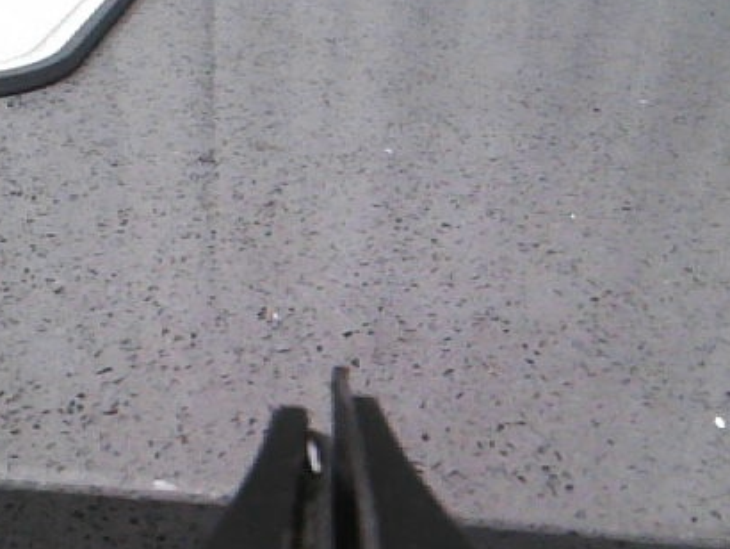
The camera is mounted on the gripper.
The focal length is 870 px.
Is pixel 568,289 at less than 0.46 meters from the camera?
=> Yep
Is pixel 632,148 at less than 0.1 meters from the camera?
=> Nope
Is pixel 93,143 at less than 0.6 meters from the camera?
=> Yep
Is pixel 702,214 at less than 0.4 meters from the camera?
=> Yep
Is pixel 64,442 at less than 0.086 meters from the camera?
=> Nope
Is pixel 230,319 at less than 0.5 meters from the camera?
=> Yep
